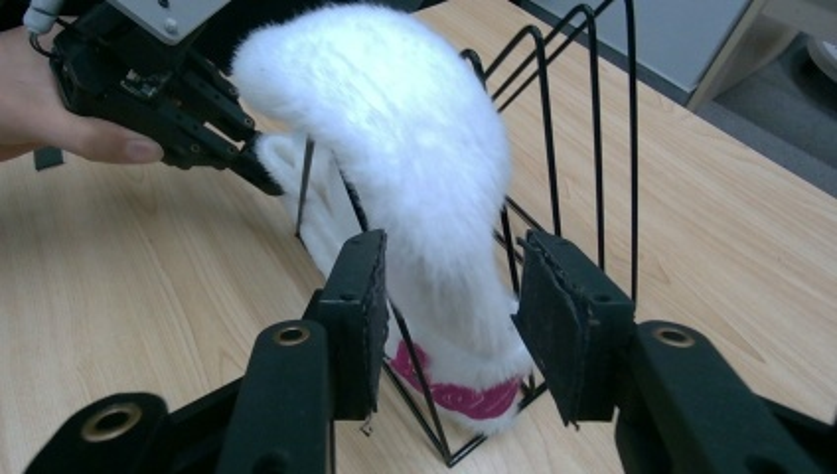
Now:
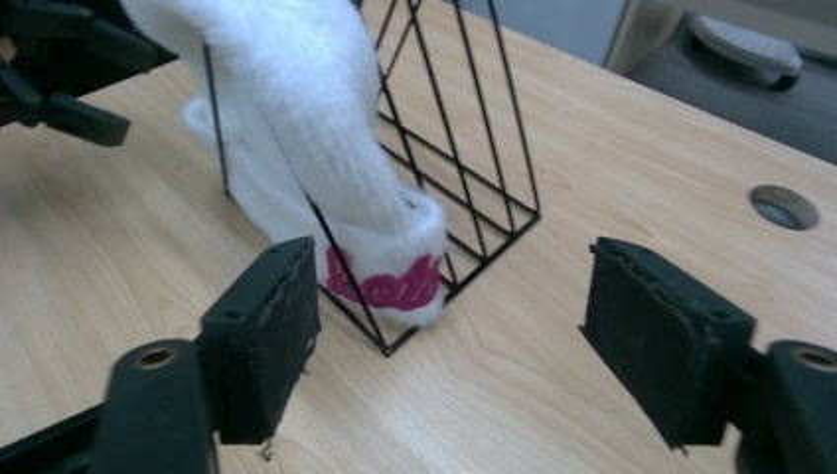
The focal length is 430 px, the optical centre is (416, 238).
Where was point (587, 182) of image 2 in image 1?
[690, 279]
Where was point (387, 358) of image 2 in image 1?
[450, 468]
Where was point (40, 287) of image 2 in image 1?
[108, 318]
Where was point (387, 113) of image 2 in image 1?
hidden
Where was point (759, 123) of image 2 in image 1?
out of view
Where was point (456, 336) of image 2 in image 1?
[526, 452]
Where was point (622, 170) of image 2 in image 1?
[734, 269]
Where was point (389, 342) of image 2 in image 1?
[454, 449]
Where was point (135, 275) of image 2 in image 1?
[198, 319]
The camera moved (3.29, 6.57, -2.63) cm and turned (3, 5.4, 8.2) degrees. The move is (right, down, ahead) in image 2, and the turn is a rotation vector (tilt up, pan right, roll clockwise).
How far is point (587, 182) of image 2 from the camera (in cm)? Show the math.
In image 1: (690, 279)
Lens distortion: small
With the camera's turn undone = (690, 279) rotated by (-3, -5.4, -8.2) degrees = (641, 264)
Shift in y = 264 - 182 = 82 px
Pixels from centre = 264 - 238 = 26 px
Depth = (focal length * move down - pixels from centre * move ahead) / shift = (430 * 6.57 - 26 * (-2.63)) / 82 = (2825.1 - (-68.38)) / 82 = 2893.48 / 82 = 35.3 cm
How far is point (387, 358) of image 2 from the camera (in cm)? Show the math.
In image 1: (450, 468)
Lens distortion: small
With the camera's turn undone = (450, 468) rotated by (-3, -5.4, -8.2) degrees = (445, 492)
Shift in y = 492 - 358 = 134 px
Pixels from centre = 492 - 238 = 254 px
Depth = (focal length * move down - pixels from centre * move ahead) / shift = (430 * 6.57 - 254 * (-2.63)) / 134 = (2825.1 - (-668.02)) / 134 = 3493.12 / 134 = 26.1 cm
